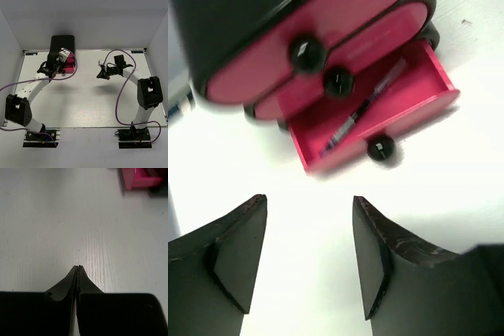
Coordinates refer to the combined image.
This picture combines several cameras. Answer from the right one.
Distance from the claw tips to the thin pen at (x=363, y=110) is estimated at 0.191 metres.
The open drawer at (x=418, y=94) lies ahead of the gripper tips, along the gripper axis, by 0.170 metres.
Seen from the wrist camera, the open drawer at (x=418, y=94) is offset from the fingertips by 0.112 metres to the right.
